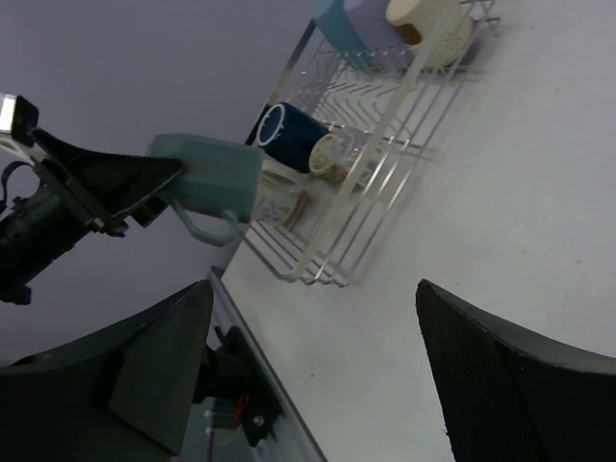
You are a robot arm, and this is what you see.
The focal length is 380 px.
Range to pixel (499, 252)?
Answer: 36 cm
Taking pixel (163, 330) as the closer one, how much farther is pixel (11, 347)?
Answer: 58 cm
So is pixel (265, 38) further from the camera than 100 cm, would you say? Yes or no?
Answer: No
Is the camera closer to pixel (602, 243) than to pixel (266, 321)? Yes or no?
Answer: Yes
